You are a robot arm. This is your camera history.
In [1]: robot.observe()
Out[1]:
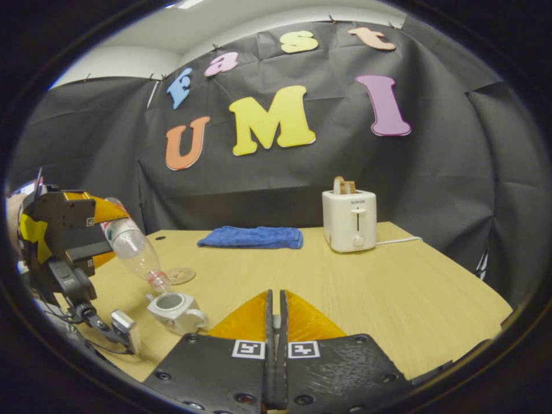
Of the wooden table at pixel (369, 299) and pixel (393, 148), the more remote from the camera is pixel (393, 148).
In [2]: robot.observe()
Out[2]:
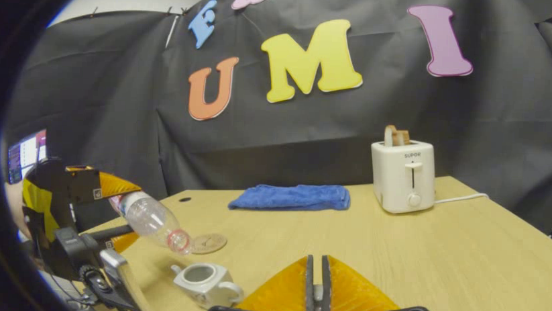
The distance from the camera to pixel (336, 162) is 0.684 m.
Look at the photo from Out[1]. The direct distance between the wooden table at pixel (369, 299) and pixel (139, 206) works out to 1.264 m.
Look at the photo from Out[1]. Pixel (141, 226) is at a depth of 0.941 m.
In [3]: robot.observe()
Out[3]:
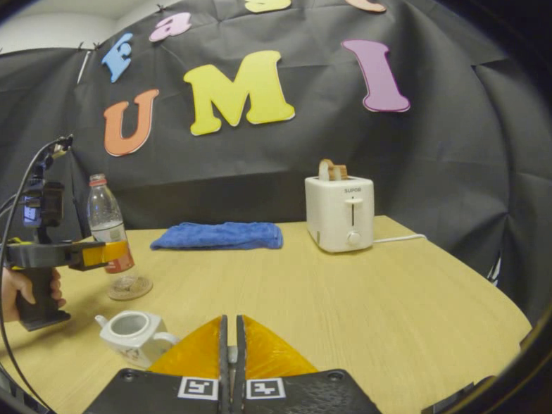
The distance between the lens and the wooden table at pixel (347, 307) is 0.273 m.
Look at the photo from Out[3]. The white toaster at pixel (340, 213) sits 0.445 m from the camera.
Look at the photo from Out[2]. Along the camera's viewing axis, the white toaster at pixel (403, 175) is 0.381 m out.
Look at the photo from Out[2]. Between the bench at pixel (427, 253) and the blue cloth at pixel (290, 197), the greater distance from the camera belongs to the blue cloth.
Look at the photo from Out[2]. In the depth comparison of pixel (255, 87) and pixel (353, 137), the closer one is pixel (353, 137).
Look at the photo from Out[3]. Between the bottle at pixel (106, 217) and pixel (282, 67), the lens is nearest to the bottle at pixel (106, 217).
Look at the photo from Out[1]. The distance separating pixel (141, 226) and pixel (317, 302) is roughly 1.153 m.
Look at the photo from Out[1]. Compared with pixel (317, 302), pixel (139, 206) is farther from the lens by 0.689 m.
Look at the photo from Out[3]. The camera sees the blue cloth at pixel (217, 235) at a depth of 0.580 m.
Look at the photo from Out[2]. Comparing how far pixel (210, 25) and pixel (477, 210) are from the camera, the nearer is pixel (477, 210).
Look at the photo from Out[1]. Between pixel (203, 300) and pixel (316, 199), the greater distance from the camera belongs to pixel (316, 199).
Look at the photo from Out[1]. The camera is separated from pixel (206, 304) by 0.268 m.
